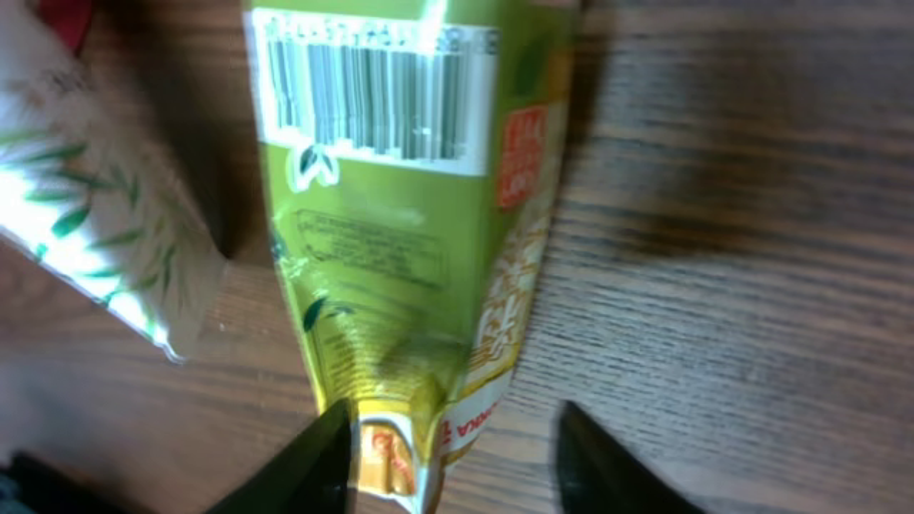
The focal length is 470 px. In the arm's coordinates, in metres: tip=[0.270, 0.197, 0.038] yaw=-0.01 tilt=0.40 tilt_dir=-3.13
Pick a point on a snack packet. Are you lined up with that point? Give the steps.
Snack packet: pixel (96, 216)
Spot straight below the gripper: (464, 402)
Error right in the picture ≈ -0.088 m
Error up in the picture ≈ 0.034 m
Picture right, in the arm's axes = (cos(yaw), sin(yaw)) = (cos(-0.01), sin(-0.01)) = (1.000, -0.010)
Picture up, in the arm's axes = (-sin(yaw), cos(yaw)) = (0.010, 1.000)
Move = error right × picture right + error up × picture up = -0.088 × (1.000, -0.010) + 0.034 × (0.010, 1.000) = (-0.088, 0.035) m
New position = tip + move = (0.270, 0.197) + (-0.088, 0.035) = (0.182, 0.232) m
Length of the move = √((-0.088)² + 0.035²) = 0.095 m
Lined up (within 0.02 m)? 0.095 ≥ 0.02, so no
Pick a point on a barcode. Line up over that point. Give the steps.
Barcode: pixel (376, 86)
Spot straight below the gripper: (464, 402)
Error right in the picture ≈ -0.009 m
Error up in the picture ≈ 0.066 m
Picture right, in the arm's axes = (cos(yaw), sin(yaw)) = (cos(-0.01), sin(-0.01)) = (1.000, -0.010)
Picture up, in the arm's axes = (-sin(yaw), cos(yaw)) = (0.010, 1.000)
Move = error right × picture right + error up × picture up = -0.009 × (1.000, -0.010) + 0.066 × (0.010, 1.000) = (-0.008, 0.066) m
New position = tip + move = (0.270, 0.197) + (-0.008, 0.066) = (0.262, 0.263) m
Length of the move = √((-0.008)² + 0.066²) = 0.066 m
Lined up before the move (within 0.02 m)? 0.066 ≥ 0.02, so no
